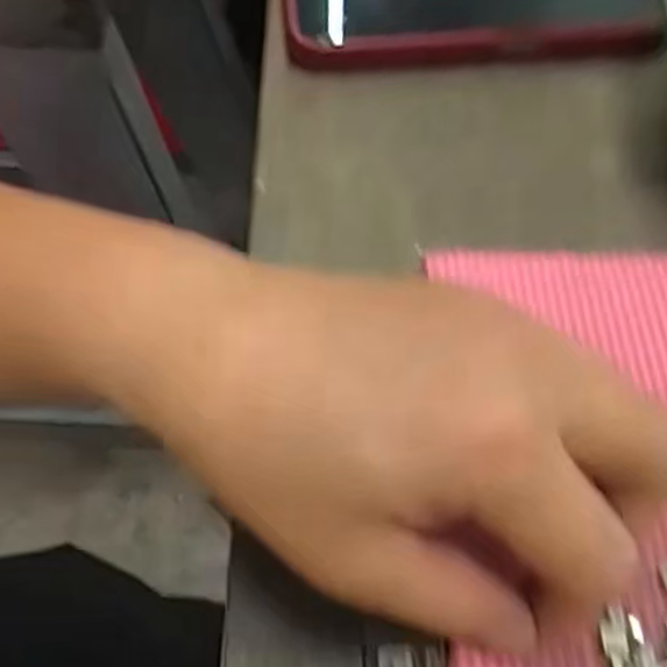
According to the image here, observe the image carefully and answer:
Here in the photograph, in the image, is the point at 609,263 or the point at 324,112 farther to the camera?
the point at 324,112

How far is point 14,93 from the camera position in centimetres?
55.0

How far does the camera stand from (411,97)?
34.6 centimetres

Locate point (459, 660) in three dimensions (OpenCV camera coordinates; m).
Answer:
(0.033, 0.086, 0.208)

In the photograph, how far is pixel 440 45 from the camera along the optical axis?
0.350m

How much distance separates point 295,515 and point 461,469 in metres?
0.038

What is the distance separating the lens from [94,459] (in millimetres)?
997

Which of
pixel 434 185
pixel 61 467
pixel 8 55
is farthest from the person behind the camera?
pixel 61 467

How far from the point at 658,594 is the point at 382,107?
0.712 ft

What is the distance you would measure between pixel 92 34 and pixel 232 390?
16.22 inches

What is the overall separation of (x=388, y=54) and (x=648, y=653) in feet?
0.827

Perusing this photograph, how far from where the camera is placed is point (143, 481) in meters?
0.998

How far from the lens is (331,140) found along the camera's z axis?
1.069 ft

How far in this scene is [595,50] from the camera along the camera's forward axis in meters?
0.359

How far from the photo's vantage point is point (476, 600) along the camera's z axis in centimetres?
18.9

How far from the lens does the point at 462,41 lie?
0.351m

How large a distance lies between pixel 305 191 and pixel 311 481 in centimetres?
17.1

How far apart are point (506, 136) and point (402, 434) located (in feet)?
0.661

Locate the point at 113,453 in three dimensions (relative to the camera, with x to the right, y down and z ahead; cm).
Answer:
(-28.5, 15.5, 99.6)

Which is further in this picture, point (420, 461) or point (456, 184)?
point (456, 184)

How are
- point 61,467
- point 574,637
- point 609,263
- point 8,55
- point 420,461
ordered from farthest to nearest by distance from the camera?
point 61,467 → point 8,55 → point 609,263 → point 574,637 → point 420,461

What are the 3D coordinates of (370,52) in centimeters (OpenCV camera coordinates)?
(1.5, -12.0, 34.6)

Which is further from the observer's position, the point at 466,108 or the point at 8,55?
the point at 8,55
